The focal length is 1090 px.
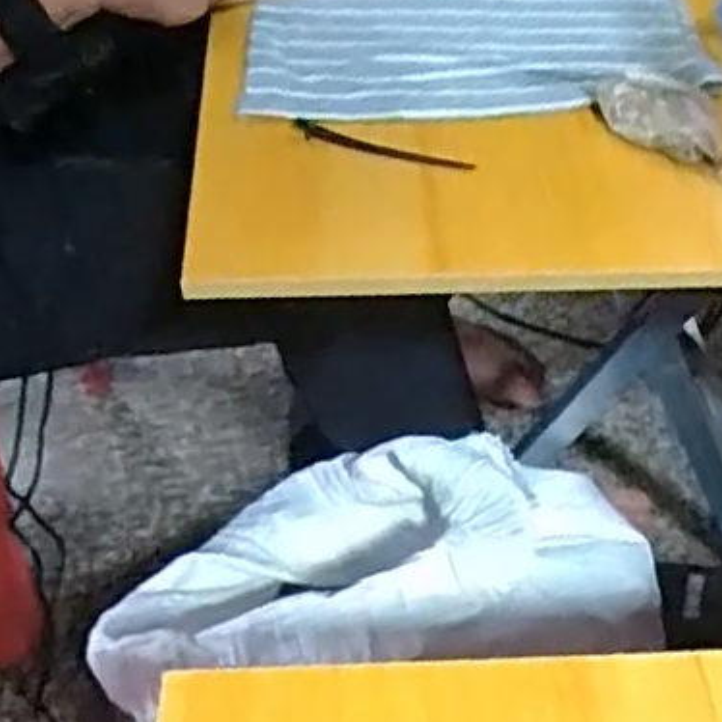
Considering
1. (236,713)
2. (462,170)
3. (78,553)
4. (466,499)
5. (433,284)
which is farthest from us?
(78,553)

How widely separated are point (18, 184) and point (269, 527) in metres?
0.32

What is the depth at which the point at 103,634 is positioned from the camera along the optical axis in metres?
0.70

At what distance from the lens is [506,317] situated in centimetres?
130.0

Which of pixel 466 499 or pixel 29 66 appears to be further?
pixel 466 499

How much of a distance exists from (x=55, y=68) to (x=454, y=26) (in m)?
0.25

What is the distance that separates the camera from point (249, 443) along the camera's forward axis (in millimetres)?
1149

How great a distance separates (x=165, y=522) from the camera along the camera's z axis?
1091 mm

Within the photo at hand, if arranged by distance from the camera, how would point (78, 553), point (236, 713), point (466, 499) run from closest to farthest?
point (236, 713) → point (466, 499) → point (78, 553)

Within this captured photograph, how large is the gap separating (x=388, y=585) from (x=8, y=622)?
0.54 m

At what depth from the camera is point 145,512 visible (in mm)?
1096

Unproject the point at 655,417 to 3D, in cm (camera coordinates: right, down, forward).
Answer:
(33.1, 6.4, 121.2)

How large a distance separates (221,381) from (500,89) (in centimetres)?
63.7

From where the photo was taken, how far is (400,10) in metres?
0.71

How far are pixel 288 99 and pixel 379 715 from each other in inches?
14.18

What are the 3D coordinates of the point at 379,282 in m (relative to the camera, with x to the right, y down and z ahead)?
(0.009, -0.038, 0.531)

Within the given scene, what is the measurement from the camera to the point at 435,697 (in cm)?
42.7

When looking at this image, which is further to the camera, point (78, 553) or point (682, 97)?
point (78, 553)

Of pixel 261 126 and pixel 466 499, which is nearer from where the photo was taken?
pixel 261 126

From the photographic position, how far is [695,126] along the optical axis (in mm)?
610

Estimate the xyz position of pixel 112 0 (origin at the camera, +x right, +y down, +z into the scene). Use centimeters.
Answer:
(-13.5, -19.6, 59.1)

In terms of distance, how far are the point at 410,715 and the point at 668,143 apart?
1.170 ft
